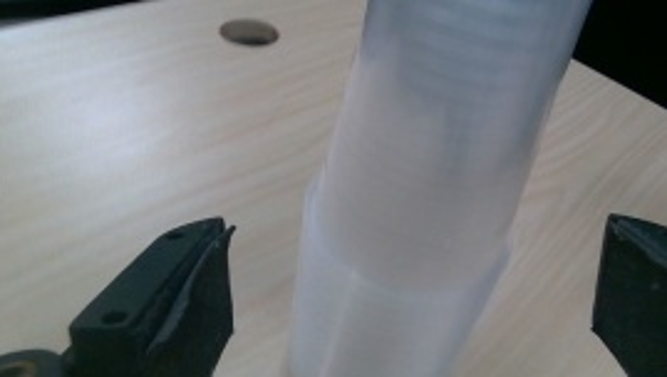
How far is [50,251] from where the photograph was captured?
0.889ft

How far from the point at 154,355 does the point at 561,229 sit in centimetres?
31.3

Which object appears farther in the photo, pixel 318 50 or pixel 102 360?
pixel 318 50

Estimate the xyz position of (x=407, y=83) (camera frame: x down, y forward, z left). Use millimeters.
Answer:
(-25, 130, -18)

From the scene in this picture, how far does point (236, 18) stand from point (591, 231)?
33.9 centimetres

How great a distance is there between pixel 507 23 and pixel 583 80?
428mm

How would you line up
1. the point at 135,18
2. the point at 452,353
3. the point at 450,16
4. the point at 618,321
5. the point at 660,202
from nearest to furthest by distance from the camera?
the point at 618,321 < the point at 450,16 < the point at 452,353 < the point at 660,202 < the point at 135,18

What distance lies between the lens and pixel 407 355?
0.180 metres

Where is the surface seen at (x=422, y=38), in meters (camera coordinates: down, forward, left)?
(-0.034, 0.123, -0.020)

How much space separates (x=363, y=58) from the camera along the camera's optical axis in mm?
141

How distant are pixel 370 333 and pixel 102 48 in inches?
13.33

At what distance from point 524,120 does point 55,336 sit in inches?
8.44

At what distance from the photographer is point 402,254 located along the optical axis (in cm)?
15.4

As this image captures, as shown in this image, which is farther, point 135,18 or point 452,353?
point 135,18

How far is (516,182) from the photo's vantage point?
0.492 ft

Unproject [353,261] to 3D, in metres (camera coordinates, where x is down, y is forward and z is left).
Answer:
(0.022, 0.163, -0.006)

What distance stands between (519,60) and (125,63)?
350 mm

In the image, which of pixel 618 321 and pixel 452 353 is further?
pixel 452 353

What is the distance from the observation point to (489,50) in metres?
0.118

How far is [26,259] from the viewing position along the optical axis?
0.266m

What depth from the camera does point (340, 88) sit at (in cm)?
41.9

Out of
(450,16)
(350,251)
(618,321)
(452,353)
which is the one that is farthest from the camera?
(452,353)

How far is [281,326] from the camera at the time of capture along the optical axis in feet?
0.836
